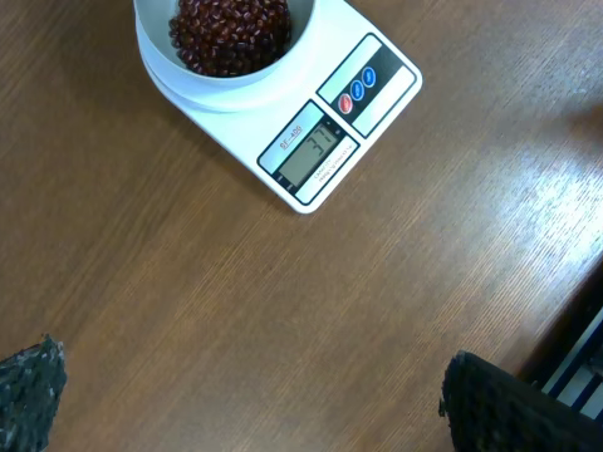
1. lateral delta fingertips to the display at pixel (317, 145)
Right 2 in.
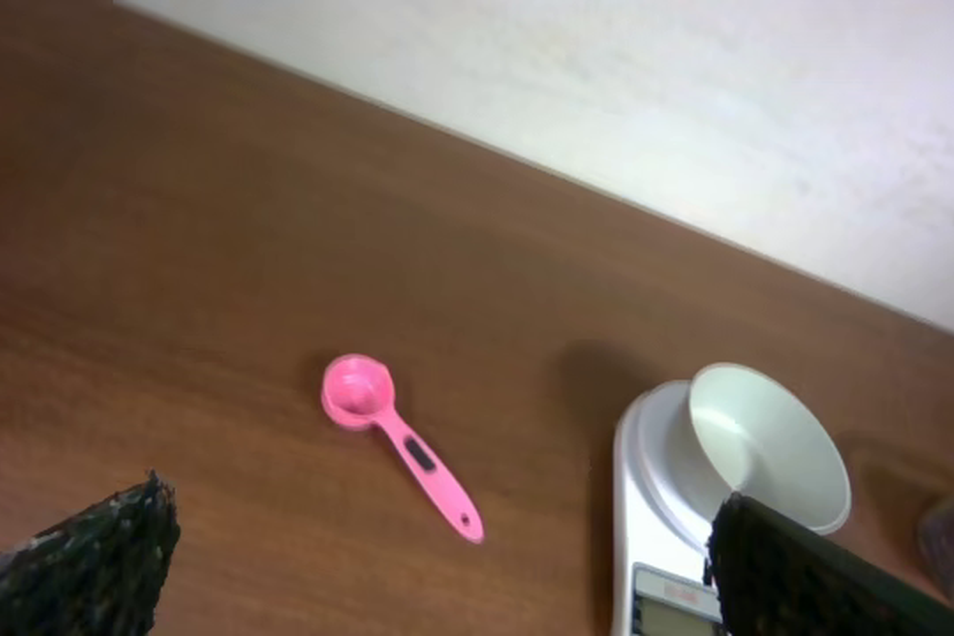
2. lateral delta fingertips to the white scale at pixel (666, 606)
Right 5 in.
